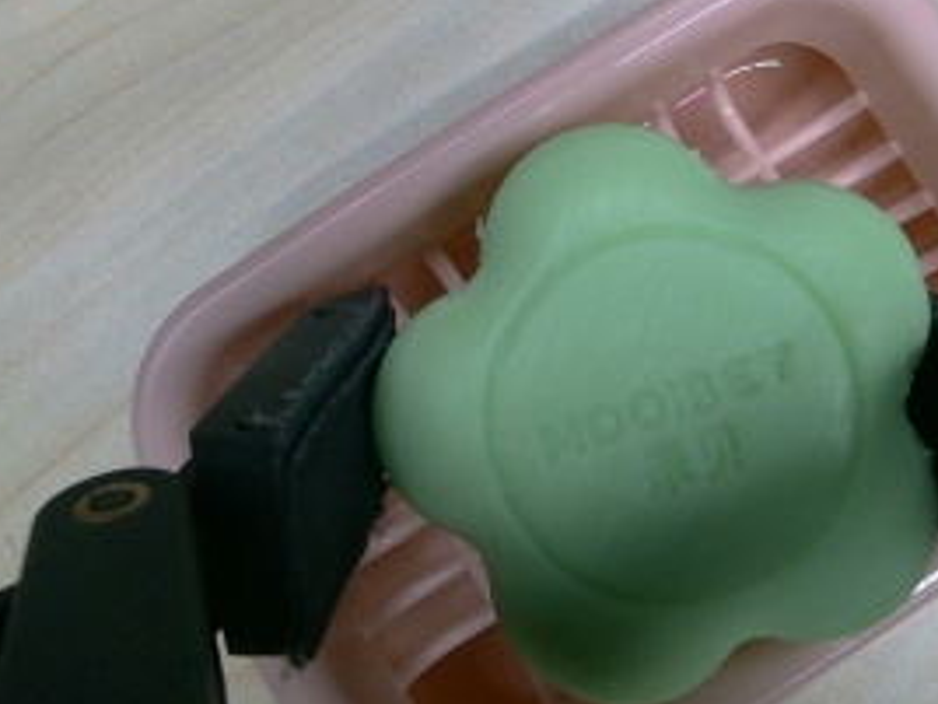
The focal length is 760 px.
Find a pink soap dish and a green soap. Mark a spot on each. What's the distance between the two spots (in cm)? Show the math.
Pink soap dish: pixel (792, 64), depth ≈ 11.7 cm
Green soap: pixel (638, 411), depth ≈ 7.0 cm
Offset across the image ≈ 5.4 cm
Depth offset = 11.7 - 7.0 = 4.7 cm
Distance = √(offset across the image² + depth offset²) = √(5.4² + 4.7²) = 7.2 cm
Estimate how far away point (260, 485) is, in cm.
6.4
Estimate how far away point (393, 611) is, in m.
0.112
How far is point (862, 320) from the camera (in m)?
0.072
